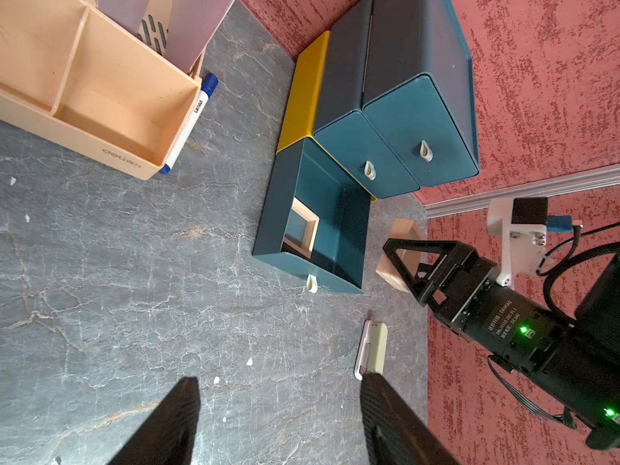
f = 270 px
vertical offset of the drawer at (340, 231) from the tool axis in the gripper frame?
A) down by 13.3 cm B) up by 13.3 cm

A

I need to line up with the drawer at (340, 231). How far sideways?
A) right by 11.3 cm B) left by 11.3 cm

A

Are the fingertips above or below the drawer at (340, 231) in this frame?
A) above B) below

B

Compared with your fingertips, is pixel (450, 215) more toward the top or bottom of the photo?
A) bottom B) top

B

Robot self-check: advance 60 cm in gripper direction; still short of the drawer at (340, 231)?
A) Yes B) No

B

